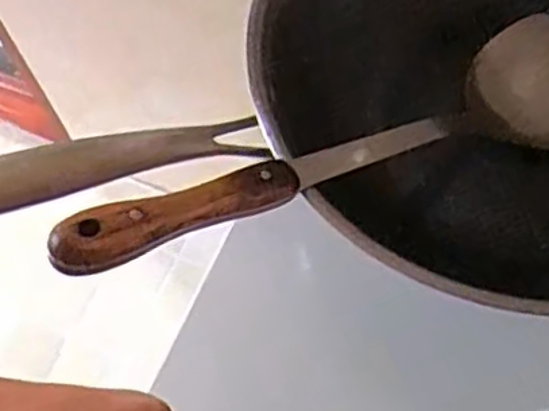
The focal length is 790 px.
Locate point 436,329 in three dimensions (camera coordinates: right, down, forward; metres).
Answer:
(0.134, 0.103, 0.650)

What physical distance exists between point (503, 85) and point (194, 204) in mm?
240

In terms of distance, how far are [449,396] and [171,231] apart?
371 millimetres

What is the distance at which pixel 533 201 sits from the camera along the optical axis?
50.2 centimetres

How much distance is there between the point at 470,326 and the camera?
641 millimetres

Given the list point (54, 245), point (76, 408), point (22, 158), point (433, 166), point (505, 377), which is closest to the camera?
point (76, 408)

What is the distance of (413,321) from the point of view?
25.82 inches

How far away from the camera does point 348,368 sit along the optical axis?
67.0 cm

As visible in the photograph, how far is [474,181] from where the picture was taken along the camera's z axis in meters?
0.502

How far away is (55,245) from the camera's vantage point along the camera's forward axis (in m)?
0.340

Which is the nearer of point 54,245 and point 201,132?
point 54,245

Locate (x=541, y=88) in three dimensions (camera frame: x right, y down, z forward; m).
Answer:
(0.172, -0.075, 0.503)

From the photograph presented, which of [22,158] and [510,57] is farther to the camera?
[510,57]

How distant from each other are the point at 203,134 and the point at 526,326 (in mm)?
345

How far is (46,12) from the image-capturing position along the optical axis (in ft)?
3.445

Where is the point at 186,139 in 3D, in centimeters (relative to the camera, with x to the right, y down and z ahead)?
(-4.6, -3.5, 41.8)

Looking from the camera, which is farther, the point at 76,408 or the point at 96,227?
the point at 96,227

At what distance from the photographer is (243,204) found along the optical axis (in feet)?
1.256

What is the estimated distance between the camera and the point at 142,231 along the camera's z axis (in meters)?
0.351

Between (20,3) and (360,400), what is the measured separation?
73.7 centimetres

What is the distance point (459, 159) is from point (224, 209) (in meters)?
0.188

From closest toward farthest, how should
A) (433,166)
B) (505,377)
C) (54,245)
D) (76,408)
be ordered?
(76,408) → (54,245) → (433,166) → (505,377)

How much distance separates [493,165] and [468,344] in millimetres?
201
